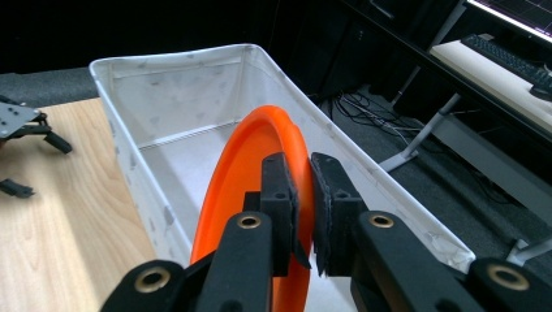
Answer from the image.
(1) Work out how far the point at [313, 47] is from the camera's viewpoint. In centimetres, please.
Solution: 168
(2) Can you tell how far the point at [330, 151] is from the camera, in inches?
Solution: 18
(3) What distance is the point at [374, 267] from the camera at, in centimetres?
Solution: 6
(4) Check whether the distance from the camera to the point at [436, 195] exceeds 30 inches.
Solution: Yep
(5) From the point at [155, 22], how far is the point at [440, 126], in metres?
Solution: 1.58
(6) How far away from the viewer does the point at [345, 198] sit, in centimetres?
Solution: 8
